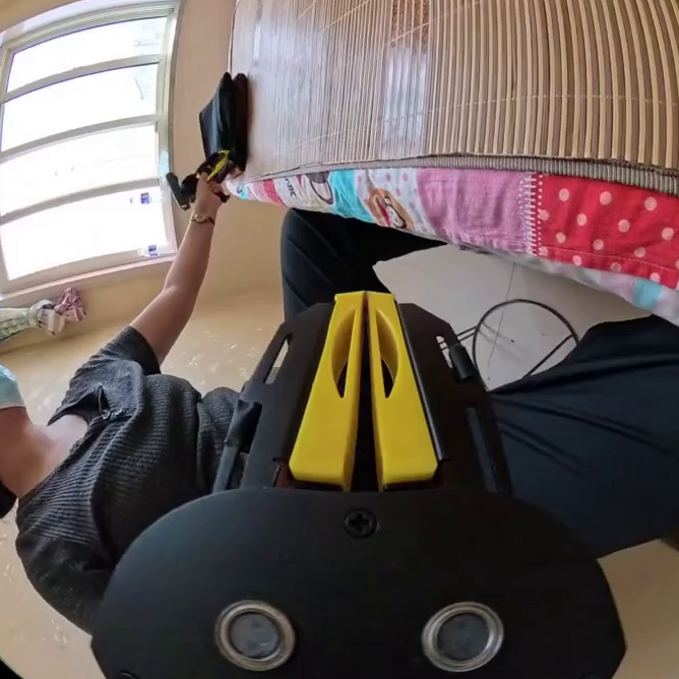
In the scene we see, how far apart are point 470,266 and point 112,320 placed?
205.5cm

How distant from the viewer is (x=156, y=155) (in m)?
1.274

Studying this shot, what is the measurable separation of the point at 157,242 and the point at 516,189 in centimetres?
192.5

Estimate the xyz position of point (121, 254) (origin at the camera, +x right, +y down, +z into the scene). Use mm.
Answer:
(-1393, -485, 1447)

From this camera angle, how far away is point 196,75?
3.335ft

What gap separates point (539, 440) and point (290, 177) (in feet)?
1.818

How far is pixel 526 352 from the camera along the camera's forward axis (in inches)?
30.53

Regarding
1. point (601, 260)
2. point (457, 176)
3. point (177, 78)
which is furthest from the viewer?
point (177, 78)

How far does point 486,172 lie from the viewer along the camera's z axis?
166mm

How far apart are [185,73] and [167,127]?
1.079 ft

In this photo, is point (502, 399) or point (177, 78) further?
point (177, 78)

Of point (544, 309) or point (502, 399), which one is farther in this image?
point (544, 309)

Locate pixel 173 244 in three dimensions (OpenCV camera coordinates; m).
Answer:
(-1.036, -0.552, 1.522)

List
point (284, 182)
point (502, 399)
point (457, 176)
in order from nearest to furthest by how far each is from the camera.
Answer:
point (457, 176) → point (502, 399) → point (284, 182)

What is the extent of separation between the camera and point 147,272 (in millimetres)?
1496

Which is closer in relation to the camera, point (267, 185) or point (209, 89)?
point (267, 185)

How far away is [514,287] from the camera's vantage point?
74.6cm

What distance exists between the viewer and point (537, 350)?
28.93 inches

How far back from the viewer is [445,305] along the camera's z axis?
3.416 feet

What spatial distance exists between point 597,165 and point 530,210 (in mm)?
60

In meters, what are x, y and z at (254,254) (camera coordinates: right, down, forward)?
(-0.565, -0.544, 1.764)

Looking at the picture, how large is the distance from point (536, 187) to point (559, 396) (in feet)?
0.681

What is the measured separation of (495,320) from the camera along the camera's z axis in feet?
2.791
